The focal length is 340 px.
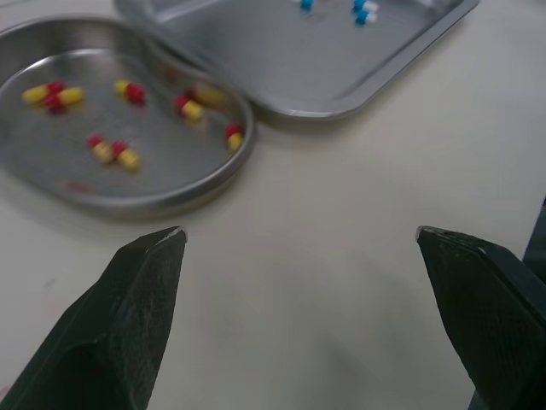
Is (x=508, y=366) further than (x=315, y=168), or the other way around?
(x=315, y=168)

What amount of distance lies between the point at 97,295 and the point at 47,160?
0.150 meters

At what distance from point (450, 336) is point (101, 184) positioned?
165 millimetres

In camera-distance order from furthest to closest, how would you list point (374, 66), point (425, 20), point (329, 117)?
point (425, 20)
point (374, 66)
point (329, 117)

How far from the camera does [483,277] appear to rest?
71 mm

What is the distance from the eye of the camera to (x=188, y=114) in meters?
0.202

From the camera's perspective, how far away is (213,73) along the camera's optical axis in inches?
7.99

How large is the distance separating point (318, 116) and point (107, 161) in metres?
0.119

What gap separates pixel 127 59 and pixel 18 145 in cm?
8.9

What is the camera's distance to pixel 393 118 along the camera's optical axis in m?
0.233

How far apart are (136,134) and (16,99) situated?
7.6 centimetres

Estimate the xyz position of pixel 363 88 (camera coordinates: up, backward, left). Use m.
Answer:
(0.074, -0.214, -0.057)

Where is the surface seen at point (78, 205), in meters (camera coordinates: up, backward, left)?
(0.000, -0.152, 0.089)

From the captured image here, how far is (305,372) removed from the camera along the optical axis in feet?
0.422

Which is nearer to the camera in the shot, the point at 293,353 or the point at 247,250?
the point at 293,353

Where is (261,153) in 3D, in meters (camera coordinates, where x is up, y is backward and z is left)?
(0.030, -0.198, 0.007)

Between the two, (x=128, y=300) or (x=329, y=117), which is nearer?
(x=128, y=300)

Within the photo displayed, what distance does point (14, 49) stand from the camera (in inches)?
8.11

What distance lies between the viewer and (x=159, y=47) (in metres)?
0.217

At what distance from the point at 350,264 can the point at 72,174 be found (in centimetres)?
14.7

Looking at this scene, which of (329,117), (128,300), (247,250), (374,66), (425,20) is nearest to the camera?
(128,300)

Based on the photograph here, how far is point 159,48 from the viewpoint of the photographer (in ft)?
0.713

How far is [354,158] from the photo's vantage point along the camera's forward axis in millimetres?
205
